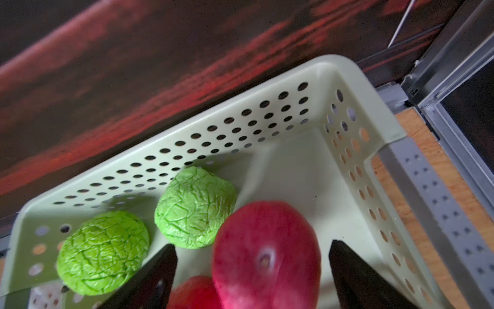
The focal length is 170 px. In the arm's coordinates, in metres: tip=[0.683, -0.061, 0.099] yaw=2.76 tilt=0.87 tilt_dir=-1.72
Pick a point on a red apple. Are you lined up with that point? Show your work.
Red apple: pixel (266, 253)
Where the gripper would land if it went straight down: (251, 251)
Gap right in the image ≈ 0.009 m
Gap up in the image ≈ 0.001 m
Image right, in the arm's axes = (cos(yaw), sin(yaw)) = (cos(2.76), sin(2.76)) = (-0.928, 0.372)
Image up, in the arm's axes = (-sin(yaw), cos(yaw)) = (-0.372, -0.928)
Move = gap right × image right + gap up × image up = 0.009 × (-0.928, 0.372) + 0.001 × (-0.372, -0.928) = (-0.009, 0.002) m
Target = tip + move = (0.683, -0.061) + (-0.009, 0.002) = (0.674, -0.059) m
Distance to move = √((-0.009)² + 0.002²) = 0.009 m
Lined up (within 0.02 m)? 0.009 < 0.02, so yes
